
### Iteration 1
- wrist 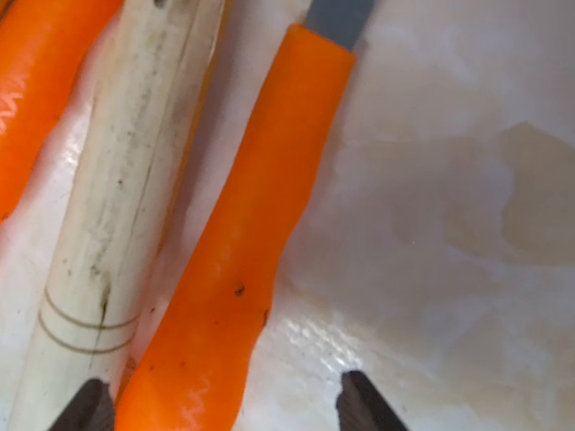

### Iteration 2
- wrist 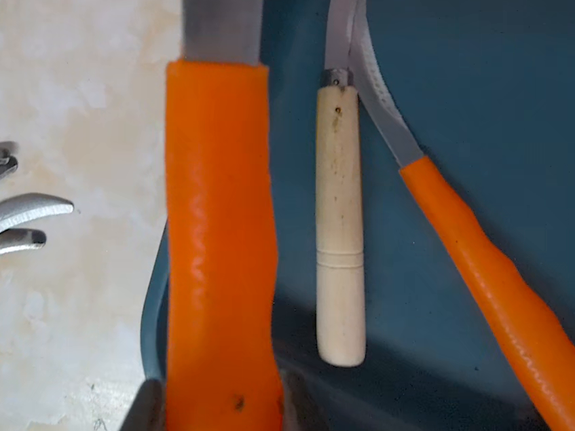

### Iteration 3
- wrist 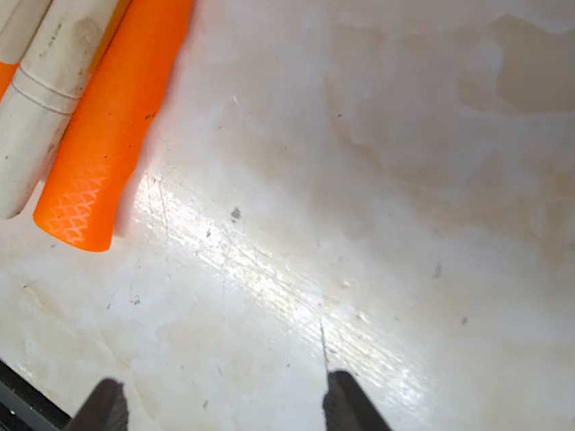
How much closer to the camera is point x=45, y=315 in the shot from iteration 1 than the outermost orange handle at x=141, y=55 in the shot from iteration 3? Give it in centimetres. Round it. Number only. 5
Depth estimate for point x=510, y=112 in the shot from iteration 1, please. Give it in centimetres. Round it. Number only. 10
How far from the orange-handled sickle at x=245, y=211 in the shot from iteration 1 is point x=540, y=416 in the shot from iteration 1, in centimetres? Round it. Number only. 9
